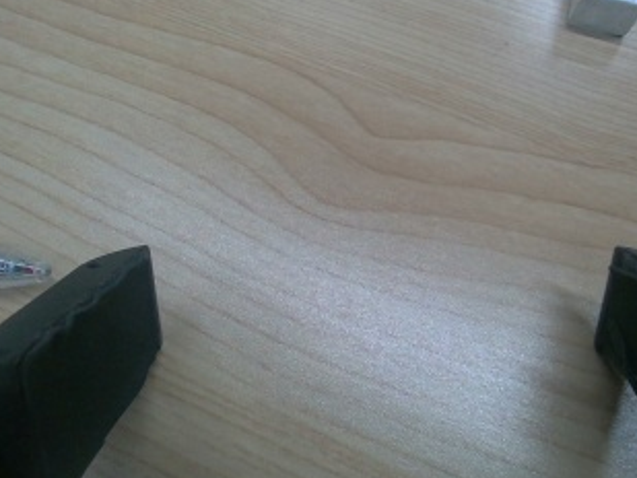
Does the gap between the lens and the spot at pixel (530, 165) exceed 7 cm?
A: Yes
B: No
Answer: A
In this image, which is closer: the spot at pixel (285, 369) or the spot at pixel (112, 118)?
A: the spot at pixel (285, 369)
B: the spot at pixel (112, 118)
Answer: A
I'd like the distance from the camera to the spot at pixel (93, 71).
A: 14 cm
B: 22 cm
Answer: A
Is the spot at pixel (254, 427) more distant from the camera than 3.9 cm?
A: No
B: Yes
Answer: B
